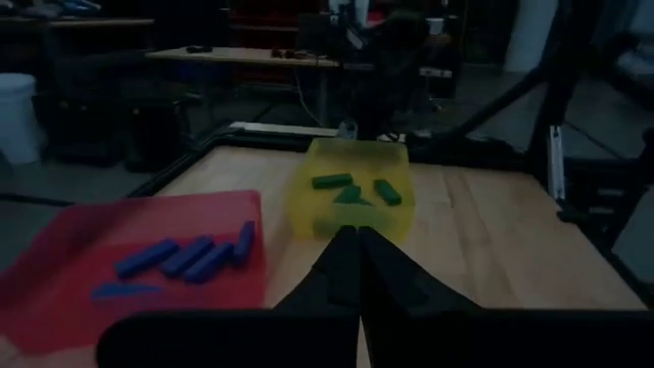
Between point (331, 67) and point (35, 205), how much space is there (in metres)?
2.290

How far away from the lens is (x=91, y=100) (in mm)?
2417

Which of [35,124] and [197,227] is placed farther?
[35,124]

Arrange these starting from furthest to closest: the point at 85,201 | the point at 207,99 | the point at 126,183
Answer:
the point at 207,99
the point at 126,183
the point at 85,201

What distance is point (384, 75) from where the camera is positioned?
20.45 inches

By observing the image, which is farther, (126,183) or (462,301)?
(126,183)

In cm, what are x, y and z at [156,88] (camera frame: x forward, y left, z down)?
(376.5, 197.7, -112.7)

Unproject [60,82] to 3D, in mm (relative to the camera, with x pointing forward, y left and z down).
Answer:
(2870, 2356, -917)

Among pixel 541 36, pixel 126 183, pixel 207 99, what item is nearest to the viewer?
pixel 126 183

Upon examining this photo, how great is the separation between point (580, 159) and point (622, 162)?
8.5 centimetres

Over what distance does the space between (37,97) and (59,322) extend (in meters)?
2.964

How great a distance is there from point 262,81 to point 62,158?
217.8cm

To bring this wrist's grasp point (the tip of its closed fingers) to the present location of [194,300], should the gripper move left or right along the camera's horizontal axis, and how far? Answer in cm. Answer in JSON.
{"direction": "left", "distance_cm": 14.3}

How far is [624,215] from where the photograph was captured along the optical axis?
0.707 m

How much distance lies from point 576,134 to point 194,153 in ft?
12.253

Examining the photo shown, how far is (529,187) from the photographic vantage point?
0.655m

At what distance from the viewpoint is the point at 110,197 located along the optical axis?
2208 millimetres

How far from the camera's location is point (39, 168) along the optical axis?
8.405 ft

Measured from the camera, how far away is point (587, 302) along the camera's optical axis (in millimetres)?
393

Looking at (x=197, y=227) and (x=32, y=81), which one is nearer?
(x=197, y=227)

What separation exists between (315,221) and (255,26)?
379.6cm

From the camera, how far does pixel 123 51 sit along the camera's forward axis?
10.932 ft

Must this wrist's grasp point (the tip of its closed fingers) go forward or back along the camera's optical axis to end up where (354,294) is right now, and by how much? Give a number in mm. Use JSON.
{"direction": "back", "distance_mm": 46}

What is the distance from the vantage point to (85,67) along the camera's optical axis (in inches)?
117.89

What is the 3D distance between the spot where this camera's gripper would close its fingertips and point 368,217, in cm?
35.7

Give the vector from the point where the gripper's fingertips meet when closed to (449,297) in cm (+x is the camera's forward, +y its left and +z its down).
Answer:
(-4.8, -1.2, 0.2)

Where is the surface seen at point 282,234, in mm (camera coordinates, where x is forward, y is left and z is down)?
(498, 70, 72)
